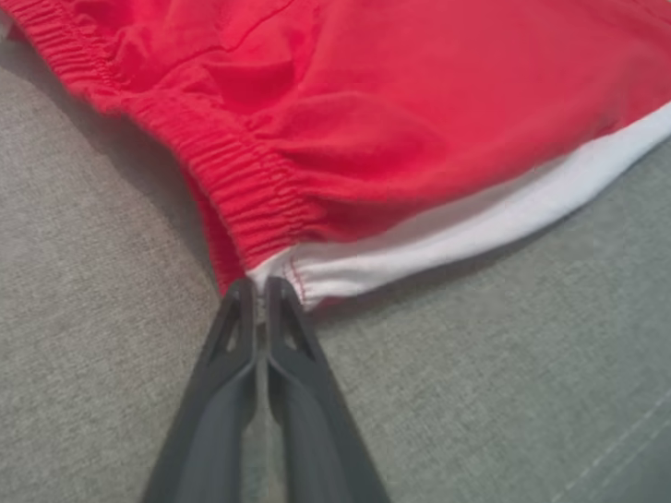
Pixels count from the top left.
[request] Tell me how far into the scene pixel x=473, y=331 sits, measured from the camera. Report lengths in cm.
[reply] Roughly 13.9cm.
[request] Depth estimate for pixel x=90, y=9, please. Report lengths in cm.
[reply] Roughly 14.9cm.
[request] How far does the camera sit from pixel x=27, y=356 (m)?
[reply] Roughly 0.102m.
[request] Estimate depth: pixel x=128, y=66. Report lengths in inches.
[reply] Roughly 5.5in.
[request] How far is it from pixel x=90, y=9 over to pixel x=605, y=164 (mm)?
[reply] Roughly 198mm.
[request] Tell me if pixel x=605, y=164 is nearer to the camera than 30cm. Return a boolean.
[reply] True
